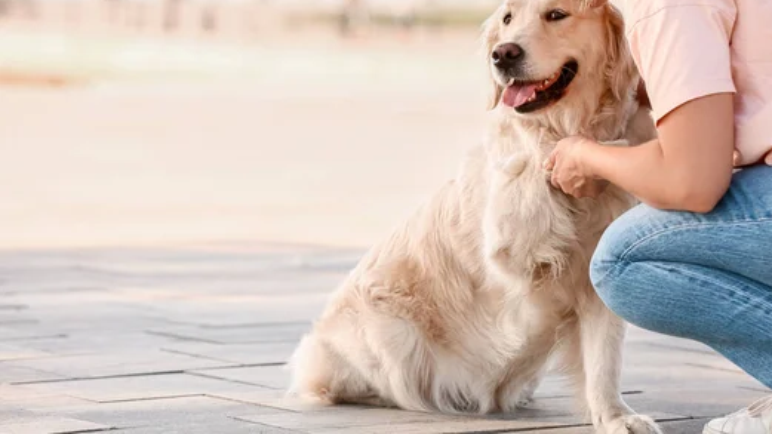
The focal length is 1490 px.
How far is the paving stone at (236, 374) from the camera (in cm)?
463.7
